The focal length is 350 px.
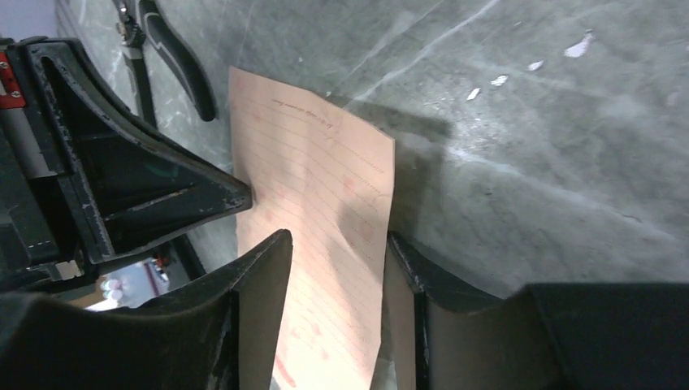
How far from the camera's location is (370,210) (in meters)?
0.148

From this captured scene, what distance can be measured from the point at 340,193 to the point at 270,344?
7.1 cm

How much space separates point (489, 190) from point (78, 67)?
0.171 metres

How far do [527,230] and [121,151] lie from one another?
180mm

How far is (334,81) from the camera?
0.154 metres

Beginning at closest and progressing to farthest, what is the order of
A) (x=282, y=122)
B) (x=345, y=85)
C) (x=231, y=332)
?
(x=231, y=332) → (x=345, y=85) → (x=282, y=122)

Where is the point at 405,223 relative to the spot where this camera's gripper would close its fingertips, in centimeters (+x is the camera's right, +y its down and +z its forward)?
(2.9, -0.6, -0.1)

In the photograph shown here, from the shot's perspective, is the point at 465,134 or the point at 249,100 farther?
the point at 249,100

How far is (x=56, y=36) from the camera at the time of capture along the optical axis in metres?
0.449

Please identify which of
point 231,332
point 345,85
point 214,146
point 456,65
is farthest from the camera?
point 214,146

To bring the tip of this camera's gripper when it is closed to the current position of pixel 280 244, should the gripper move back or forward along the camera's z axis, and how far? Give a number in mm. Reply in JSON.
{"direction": "back", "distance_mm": 18}

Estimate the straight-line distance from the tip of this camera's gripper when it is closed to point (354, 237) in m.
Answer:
0.015

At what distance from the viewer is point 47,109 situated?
0.462 feet

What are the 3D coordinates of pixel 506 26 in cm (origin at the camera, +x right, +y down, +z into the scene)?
(4.5, -4.9, 10.2)

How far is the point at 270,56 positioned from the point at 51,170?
109 millimetres

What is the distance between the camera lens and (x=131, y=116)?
0.574ft

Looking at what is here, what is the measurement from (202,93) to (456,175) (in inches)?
7.00

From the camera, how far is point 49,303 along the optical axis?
0.036 meters

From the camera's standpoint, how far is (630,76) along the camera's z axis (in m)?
0.086

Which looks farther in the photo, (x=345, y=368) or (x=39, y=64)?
(x=345, y=368)

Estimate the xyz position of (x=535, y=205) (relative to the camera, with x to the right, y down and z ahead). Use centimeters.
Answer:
(5.8, 0.4, 11.0)

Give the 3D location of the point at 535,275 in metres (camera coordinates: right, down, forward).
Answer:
(0.061, 0.027, 0.116)

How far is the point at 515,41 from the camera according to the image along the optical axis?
0.101 metres

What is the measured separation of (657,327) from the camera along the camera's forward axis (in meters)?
0.031

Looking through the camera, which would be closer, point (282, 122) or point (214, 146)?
point (282, 122)

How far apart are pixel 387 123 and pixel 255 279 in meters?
0.079

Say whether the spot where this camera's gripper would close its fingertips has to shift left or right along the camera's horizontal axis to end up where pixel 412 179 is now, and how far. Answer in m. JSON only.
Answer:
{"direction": "right", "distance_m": 0.030}
